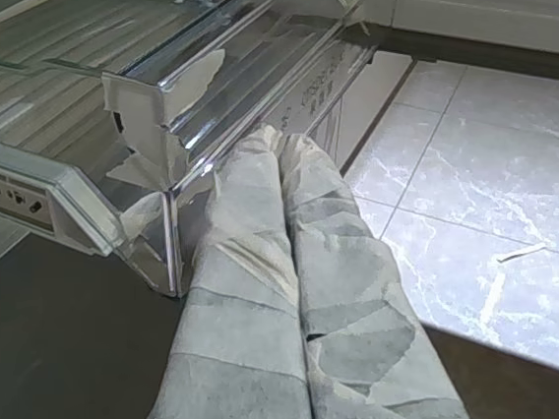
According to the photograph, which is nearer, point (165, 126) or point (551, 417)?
point (165, 126)

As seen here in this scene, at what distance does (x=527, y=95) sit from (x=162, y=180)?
211.9cm

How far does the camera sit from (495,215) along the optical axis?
177.8cm

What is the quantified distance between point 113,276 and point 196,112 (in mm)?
363

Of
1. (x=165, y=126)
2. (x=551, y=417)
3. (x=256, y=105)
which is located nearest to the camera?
(x=165, y=126)

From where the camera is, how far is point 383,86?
207.5cm

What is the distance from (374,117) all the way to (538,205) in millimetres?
558

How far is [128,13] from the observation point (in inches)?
26.83

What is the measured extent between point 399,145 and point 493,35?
4.358 feet

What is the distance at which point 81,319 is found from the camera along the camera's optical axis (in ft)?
1.959

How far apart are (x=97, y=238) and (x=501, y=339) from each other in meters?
1.295

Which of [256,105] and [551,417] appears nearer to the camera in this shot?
[256,105]

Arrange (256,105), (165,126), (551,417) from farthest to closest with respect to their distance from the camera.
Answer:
(551,417) → (256,105) → (165,126)

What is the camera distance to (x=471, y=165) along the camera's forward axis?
6.326 feet

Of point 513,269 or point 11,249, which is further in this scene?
point 513,269

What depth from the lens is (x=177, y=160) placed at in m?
0.304

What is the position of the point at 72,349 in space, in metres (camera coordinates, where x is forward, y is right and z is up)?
(0.599, -0.200, -0.135)

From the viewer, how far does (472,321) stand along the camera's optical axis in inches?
59.65

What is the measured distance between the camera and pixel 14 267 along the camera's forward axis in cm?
48.5

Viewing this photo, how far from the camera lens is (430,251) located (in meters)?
1.678

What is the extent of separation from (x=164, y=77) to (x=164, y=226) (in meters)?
0.084

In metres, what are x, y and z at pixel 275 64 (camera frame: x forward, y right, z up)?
(0.395, -0.004, 0.089)

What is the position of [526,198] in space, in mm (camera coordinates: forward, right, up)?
(1835, 669, 30)
